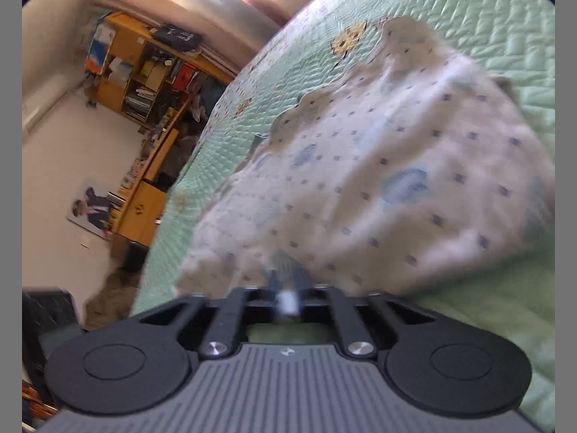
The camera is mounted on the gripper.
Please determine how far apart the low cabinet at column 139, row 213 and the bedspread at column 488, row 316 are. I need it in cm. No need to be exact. 168
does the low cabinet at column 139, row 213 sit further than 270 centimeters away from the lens no
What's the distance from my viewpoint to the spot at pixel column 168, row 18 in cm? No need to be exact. 150
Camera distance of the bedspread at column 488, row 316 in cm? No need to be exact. 7
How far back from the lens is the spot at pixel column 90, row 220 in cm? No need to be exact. 152
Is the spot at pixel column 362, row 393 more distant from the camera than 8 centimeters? no
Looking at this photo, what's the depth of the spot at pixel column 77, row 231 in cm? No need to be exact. 142
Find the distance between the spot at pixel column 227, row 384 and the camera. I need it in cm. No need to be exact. 4
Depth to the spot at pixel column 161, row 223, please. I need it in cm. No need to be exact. 86
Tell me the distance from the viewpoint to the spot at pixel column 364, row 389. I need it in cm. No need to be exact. 4
